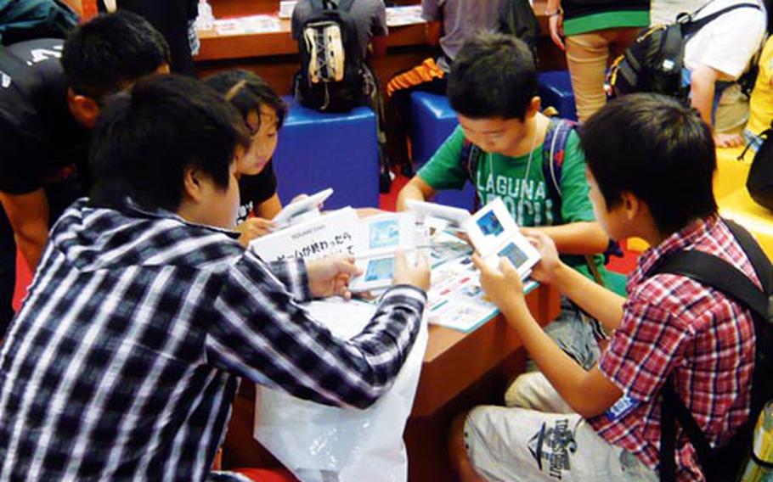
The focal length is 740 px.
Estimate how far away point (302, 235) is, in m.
1.393
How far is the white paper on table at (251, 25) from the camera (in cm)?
392.2
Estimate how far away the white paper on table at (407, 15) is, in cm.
407.0
